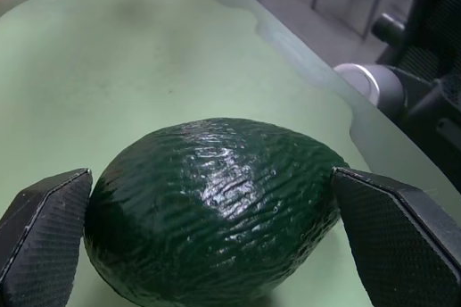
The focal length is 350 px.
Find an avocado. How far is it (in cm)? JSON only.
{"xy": [210, 210], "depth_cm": 8.3}
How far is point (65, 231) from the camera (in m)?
0.084
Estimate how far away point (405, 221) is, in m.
0.068
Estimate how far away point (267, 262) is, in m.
0.085
